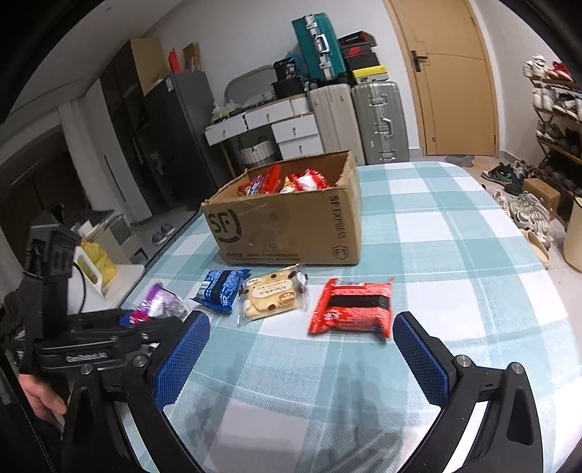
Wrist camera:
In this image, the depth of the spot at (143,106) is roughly 5.1 feet.
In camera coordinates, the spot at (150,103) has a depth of 4.8 feet.
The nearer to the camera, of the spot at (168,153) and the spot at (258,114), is the spot at (258,114).
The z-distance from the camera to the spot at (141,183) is 7.3 feet.
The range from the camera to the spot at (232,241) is 1.0 feet.
